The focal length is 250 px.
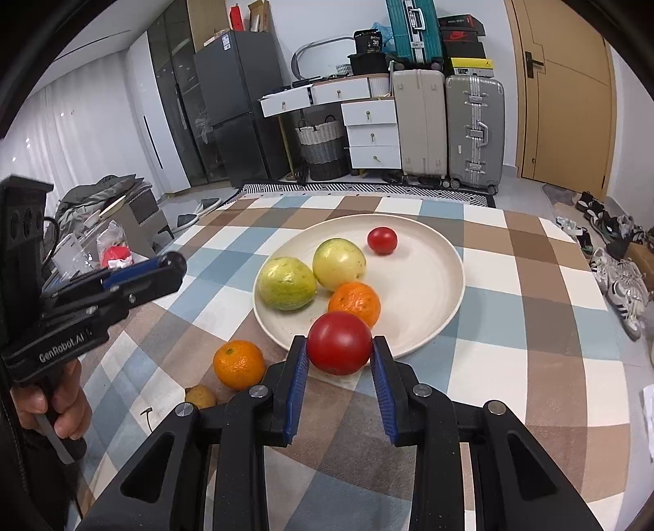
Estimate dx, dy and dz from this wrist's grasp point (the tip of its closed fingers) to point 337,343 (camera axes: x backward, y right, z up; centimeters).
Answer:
(2.4, -0.2, 1.1)

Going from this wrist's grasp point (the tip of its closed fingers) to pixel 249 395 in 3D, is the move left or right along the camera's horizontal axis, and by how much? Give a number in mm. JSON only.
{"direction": "left", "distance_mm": 30}

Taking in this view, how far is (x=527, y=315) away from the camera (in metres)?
0.18

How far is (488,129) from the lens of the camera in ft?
3.33

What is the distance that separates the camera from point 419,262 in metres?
0.25

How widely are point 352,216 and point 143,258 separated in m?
0.72

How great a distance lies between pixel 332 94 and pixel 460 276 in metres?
1.59

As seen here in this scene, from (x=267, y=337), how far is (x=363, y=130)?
1.56m

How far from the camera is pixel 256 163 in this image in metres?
1.83

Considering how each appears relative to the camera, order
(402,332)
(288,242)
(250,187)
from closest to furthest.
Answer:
(402,332)
(288,242)
(250,187)

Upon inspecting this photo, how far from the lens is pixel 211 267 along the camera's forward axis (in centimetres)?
32.4

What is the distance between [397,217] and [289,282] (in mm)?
152

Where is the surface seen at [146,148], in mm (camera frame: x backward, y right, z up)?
(-2191, -2529, 1775)

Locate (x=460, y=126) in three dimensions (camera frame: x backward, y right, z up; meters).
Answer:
(-1.093, 0.684, 0.884)

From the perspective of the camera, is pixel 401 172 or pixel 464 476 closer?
pixel 464 476

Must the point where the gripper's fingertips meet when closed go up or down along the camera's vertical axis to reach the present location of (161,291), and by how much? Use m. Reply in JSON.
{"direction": "up", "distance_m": 0.031}

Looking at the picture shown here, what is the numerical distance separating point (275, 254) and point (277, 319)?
8.1cm

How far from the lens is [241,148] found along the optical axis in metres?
1.76

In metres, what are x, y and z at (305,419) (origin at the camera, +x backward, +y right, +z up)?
(-0.157, -0.024, -0.096)

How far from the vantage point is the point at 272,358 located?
7.88 inches

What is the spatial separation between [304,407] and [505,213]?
364 mm

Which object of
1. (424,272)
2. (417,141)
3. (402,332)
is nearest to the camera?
(402,332)

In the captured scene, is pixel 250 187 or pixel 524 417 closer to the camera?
pixel 524 417

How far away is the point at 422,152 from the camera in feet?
4.36

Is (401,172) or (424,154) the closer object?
(424,154)

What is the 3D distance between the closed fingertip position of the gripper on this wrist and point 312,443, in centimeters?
7.5

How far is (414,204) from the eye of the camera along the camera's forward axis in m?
0.35
